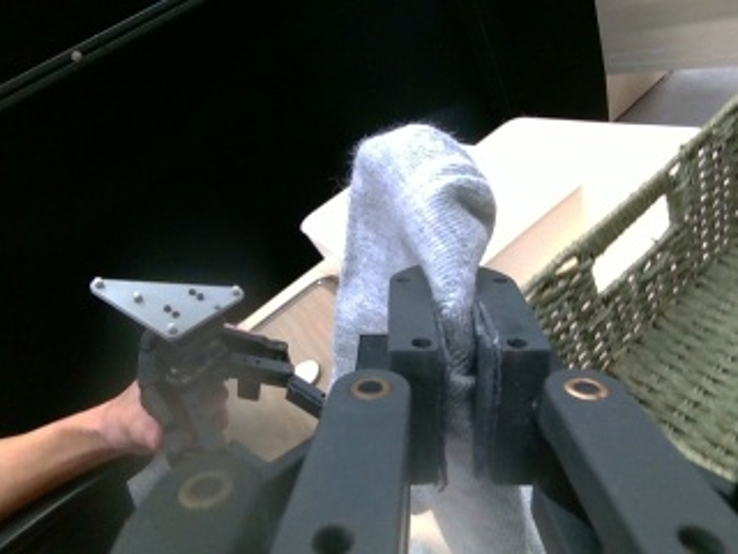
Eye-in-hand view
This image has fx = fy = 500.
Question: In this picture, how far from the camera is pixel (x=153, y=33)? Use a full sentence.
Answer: The estimated depth of pixel (x=153, y=33) from the camera is 4 feet.

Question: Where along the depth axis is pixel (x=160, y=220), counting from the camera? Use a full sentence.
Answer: From the lens, pixel (x=160, y=220) is about 4 feet away.

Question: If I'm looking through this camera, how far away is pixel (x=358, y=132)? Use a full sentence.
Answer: The estimated depth of pixel (x=358, y=132) from the camera is 5 feet.

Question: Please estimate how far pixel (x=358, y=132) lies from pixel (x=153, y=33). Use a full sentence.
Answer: A string stretched from pixel (x=358, y=132) to pixel (x=153, y=33) would measure 2 feet.

